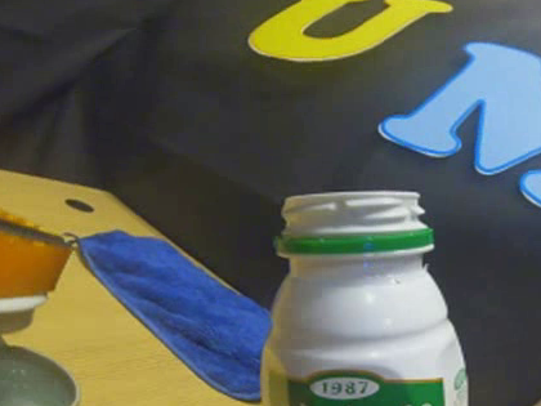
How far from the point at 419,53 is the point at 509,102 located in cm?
16.8

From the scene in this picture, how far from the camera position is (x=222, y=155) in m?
0.674

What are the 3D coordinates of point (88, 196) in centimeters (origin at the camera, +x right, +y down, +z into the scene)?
(-38.2, -4.6, 74.7)

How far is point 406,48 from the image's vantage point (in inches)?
21.93

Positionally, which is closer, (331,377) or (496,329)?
(331,377)

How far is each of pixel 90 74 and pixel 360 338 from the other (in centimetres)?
89.3

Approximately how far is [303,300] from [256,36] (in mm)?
749

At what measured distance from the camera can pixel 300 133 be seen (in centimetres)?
60.4

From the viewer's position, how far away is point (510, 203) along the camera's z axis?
42.7cm

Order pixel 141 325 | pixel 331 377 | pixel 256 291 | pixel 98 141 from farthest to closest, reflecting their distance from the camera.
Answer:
pixel 98 141
pixel 256 291
pixel 141 325
pixel 331 377

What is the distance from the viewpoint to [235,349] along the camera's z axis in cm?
35.0

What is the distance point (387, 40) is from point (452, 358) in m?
0.625

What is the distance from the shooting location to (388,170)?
1.698 feet

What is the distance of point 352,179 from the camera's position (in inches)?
21.21

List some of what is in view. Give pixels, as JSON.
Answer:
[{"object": "water bottle", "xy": [365, 391]}]

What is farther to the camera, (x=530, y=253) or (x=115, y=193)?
(x=115, y=193)

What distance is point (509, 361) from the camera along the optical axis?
37.2cm

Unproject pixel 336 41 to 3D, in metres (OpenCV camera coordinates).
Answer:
(0.093, -0.337, 0.620)
